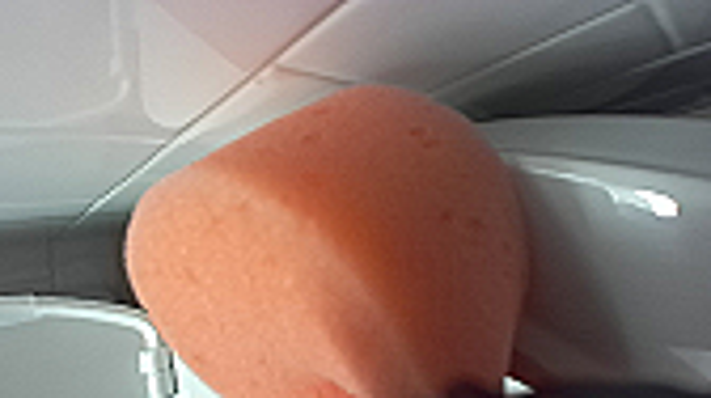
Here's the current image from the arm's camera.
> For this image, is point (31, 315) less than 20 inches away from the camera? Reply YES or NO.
YES.
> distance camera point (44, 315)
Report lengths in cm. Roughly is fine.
32
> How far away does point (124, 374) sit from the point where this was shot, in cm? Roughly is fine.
33
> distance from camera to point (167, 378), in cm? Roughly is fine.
33
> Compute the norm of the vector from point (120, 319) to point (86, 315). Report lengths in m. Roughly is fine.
0.03
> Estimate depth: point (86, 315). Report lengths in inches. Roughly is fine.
13
